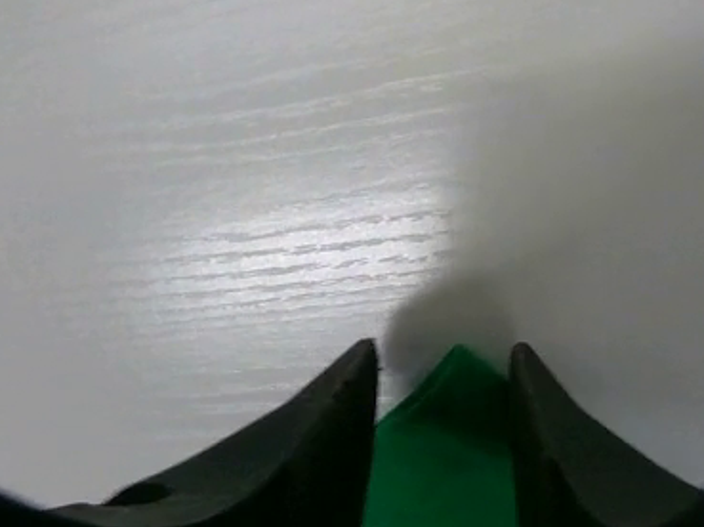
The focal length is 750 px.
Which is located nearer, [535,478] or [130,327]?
[535,478]

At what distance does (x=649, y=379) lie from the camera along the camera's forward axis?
14.0 centimetres

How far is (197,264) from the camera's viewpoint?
6.52 inches

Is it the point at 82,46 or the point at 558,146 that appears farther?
the point at 82,46

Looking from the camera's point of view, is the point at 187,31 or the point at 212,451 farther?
the point at 187,31

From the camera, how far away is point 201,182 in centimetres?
16.1

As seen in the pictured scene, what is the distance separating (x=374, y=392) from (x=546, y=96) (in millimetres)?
65

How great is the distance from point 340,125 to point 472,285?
0.134 feet

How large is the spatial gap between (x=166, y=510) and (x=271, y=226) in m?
0.092

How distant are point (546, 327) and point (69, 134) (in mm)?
108

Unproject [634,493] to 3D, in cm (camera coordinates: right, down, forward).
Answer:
(2.8, 2.3, 7.2)

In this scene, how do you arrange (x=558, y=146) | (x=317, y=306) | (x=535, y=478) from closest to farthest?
(x=535, y=478), (x=558, y=146), (x=317, y=306)

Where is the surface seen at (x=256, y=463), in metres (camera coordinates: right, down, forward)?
(-0.011, 0.023, 0.089)

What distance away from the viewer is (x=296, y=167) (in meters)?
0.154

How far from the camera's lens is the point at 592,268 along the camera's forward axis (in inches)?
5.48

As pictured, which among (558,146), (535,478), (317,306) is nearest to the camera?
(535,478)

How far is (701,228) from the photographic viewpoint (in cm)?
13.1

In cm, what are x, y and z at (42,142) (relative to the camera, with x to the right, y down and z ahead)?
(-6.5, -2.6, 17.1)

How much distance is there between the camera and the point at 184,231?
0.165 meters

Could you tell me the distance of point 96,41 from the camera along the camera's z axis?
0.162m

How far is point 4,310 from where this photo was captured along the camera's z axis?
0.183 metres

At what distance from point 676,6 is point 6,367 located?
165mm

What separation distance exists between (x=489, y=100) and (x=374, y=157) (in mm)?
25
